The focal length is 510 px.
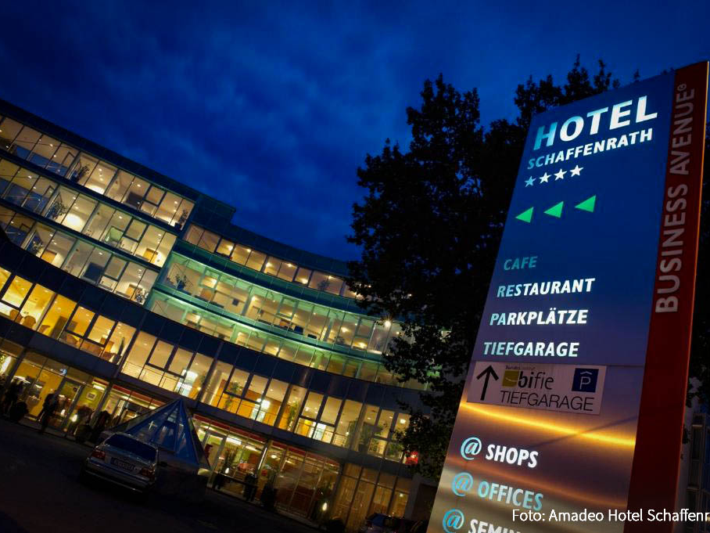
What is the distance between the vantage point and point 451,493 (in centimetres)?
576

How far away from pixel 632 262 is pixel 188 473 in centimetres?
1452

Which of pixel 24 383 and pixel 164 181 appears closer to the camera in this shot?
pixel 24 383

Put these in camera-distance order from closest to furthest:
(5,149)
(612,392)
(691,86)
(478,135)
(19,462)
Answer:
1. (612,392)
2. (691,86)
3. (19,462)
4. (478,135)
5. (5,149)

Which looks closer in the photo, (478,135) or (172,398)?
(478,135)

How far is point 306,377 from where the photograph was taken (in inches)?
1282

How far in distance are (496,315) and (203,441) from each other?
93.9ft

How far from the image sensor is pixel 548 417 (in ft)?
17.6

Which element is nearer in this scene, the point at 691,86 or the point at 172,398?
the point at 691,86

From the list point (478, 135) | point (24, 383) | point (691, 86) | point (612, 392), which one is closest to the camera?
point (612, 392)

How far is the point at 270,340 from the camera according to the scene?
38450 mm

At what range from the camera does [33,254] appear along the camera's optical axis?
98.7 ft

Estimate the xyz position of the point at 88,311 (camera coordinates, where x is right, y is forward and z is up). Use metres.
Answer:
(-15.92, 30.73, -2.67)

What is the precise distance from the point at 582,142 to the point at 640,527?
16.4 ft

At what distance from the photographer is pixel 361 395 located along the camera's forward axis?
31.4 meters

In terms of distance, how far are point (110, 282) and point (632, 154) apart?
114 feet

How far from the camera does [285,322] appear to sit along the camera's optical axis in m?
38.8

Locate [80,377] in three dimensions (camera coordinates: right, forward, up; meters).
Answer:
(-15.98, 29.97, -6.48)

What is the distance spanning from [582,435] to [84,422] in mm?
28097

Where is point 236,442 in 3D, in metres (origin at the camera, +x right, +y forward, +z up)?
(-7.30, 31.44, -10.86)

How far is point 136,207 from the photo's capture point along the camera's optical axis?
122ft

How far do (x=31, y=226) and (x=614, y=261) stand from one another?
3788 centimetres

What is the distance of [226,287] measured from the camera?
1526 inches
